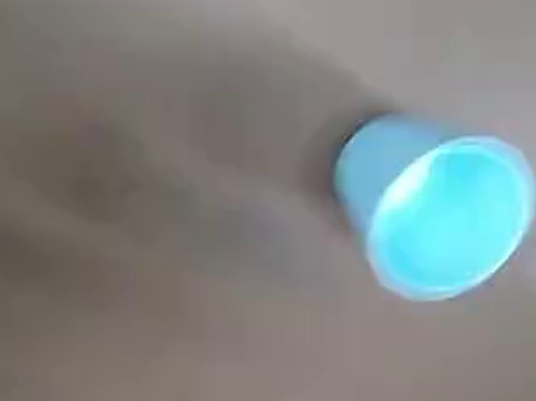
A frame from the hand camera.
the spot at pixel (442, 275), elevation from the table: 0.071 metres.
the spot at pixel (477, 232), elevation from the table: 0.059 metres.
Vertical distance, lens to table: 0.341 metres.
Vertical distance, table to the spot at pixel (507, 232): 0.074 metres.
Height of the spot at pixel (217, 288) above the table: 0.000 metres.
